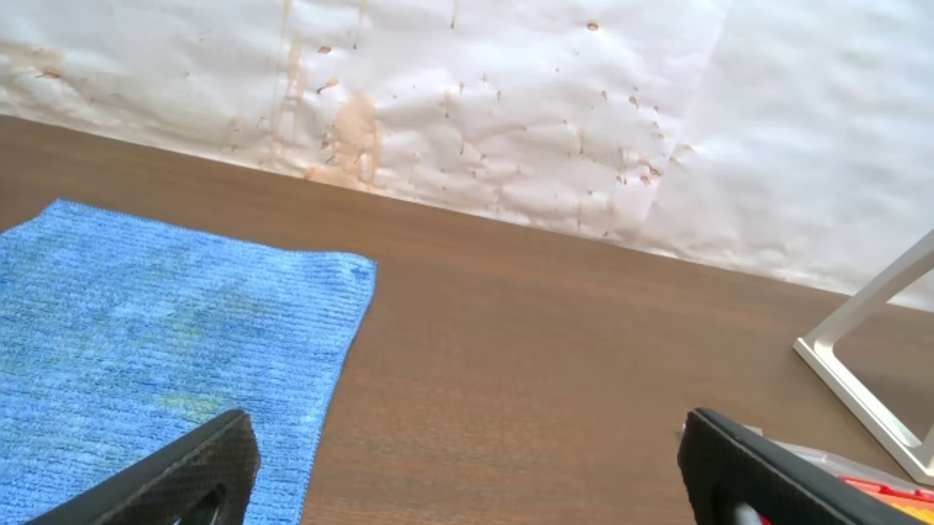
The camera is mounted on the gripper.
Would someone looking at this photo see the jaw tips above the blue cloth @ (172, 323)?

no

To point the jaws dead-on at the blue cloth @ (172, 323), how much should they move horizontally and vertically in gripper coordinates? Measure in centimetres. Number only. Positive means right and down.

(-21.6, 11.3)

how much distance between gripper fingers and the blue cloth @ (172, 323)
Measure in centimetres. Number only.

31.3

